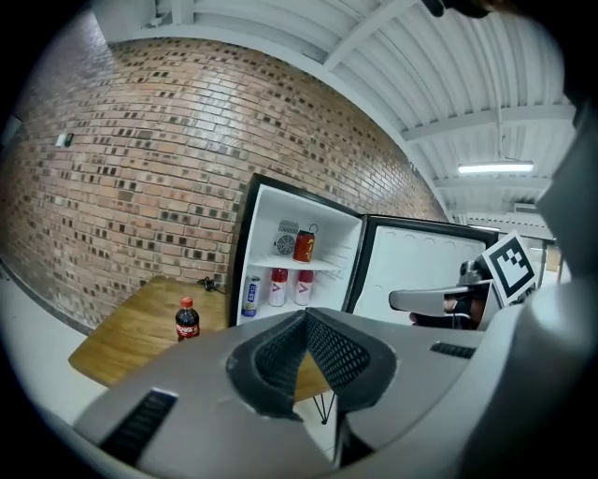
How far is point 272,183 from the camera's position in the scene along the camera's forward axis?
33.2 centimetres

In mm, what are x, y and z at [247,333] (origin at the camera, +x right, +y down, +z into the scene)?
(-33, 59, 73)

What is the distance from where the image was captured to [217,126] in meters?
0.633

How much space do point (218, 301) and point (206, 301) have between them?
0.054 metres

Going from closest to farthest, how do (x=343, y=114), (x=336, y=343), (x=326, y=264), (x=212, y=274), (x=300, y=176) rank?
(x=336, y=343)
(x=326, y=264)
(x=212, y=274)
(x=300, y=176)
(x=343, y=114)

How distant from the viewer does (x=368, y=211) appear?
1268 millimetres

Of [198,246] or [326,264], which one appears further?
[198,246]

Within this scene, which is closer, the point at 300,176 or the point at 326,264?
the point at 326,264

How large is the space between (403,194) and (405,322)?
180.1 centimetres

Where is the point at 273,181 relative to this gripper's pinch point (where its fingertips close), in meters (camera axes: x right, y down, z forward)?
(-0.077, -0.194, 0.222)

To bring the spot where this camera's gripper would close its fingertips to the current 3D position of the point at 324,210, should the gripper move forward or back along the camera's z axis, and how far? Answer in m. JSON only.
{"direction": "forward", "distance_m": 0.339}

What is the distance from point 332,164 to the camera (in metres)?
1.013

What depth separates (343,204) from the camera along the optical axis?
43.73 inches

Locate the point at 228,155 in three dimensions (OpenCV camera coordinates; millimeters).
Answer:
(-421, -474, 697)

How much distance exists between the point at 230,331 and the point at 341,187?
1169 mm

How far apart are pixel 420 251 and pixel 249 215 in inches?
19.55

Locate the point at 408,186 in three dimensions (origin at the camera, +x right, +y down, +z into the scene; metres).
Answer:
(1.515, -0.718, 1.643)

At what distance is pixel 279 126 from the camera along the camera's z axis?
796 millimetres

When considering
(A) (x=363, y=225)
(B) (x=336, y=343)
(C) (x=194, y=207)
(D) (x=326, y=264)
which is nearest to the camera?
(B) (x=336, y=343)

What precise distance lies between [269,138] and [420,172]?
2515 millimetres

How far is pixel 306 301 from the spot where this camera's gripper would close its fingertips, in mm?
540

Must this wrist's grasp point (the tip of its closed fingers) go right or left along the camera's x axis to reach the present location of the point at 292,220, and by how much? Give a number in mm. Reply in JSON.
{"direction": "left", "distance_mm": 44}

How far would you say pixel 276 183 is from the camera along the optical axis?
0.337 m

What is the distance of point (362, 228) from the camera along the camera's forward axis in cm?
50.0

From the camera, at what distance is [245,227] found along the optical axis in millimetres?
316

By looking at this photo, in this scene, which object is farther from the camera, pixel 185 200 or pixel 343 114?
pixel 343 114

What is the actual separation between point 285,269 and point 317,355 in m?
0.483
